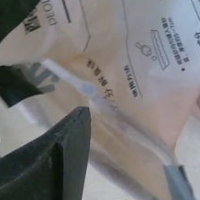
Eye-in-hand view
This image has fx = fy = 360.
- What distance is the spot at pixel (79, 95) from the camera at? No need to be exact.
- 16 cm
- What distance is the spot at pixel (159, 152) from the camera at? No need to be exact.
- 16 cm
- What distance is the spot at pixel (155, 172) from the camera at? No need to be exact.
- 16 cm
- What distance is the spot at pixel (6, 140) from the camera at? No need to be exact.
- 42 cm
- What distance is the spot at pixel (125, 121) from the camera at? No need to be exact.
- 17 cm
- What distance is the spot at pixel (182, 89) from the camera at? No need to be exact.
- 21 cm
